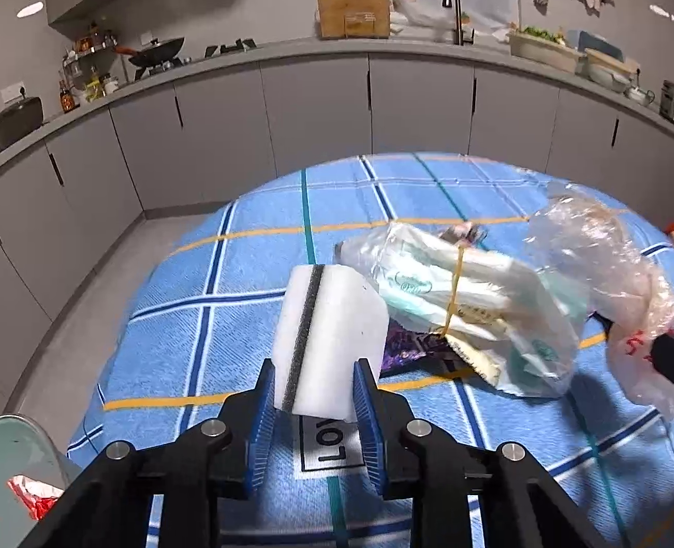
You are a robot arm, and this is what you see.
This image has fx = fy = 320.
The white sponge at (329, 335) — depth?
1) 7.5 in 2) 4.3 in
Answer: 2
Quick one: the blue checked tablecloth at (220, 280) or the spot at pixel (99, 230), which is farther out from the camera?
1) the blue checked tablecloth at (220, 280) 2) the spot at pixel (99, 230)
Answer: 2
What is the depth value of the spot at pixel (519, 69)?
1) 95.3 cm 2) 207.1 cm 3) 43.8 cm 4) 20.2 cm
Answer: 1
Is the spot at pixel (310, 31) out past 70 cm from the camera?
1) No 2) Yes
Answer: 2
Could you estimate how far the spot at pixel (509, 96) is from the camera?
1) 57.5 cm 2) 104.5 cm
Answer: 2
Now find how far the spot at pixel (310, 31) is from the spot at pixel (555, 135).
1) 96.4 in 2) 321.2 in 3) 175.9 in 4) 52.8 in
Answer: 4
